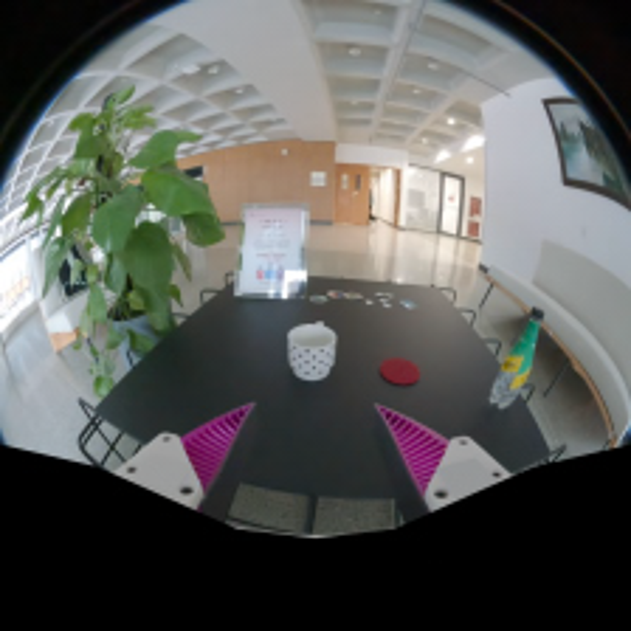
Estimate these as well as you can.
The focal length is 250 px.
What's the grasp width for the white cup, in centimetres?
8.7 centimeters
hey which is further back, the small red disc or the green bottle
The small red disc
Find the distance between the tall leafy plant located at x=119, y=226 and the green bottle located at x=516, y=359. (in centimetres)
82.9 centimeters
